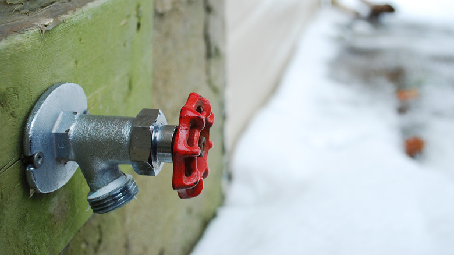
the packing nut @ 145,141 further than 4.4in from cam
Yes or no? -> yes
How do the point at 88,56 and the red valve handle @ 192,146 compare, which is closer to the camera? -> the red valve handle @ 192,146
Estimate the camera's range to the point at 92,144. -> about 11.3in
Find the distance between the outdoor faucet @ 113,147 and the camera. -> about 11.3in
In this photo, does the point at 20,165 lie less than 20in from the point the shot was taken from? Yes or no? -> yes
What depth does the camera see the point at 166,149 at? -> about 11.0in
